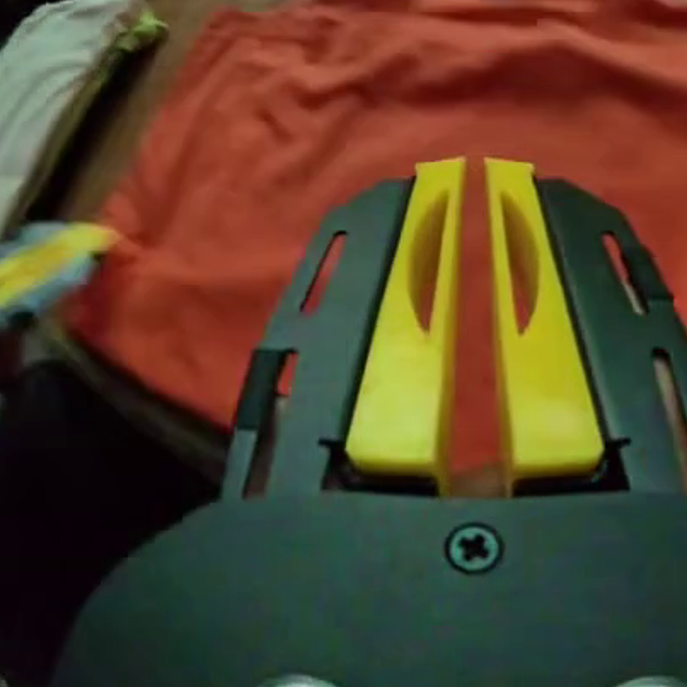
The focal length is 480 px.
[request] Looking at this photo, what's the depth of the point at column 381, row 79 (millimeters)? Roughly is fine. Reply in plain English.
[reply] Roughly 409 mm from the viewpoint.
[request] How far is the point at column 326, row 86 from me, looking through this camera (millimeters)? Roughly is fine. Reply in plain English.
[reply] About 436 mm.
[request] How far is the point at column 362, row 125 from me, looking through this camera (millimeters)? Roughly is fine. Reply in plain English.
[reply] Estimated at 413 mm.
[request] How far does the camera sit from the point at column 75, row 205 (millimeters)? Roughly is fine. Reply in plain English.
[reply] Approximately 618 mm.
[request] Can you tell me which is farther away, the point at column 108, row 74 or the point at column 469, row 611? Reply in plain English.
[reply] That would be the point at column 108, row 74.
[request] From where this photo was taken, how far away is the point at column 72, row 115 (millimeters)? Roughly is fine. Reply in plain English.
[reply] Maybe 589 mm.
